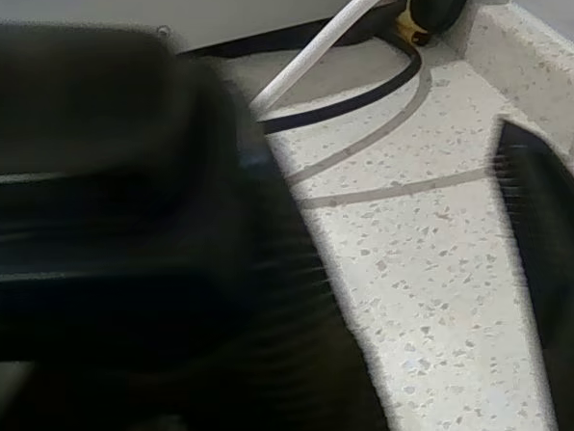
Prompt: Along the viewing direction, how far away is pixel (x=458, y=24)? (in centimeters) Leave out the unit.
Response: 37.5

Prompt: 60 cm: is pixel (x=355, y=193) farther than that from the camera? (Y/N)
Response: N

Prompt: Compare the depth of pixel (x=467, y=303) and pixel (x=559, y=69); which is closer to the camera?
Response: pixel (x=467, y=303)

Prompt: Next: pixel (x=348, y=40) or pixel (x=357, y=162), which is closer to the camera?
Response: pixel (x=357, y=162)

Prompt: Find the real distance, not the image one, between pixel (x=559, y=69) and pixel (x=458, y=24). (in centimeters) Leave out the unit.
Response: 8.9

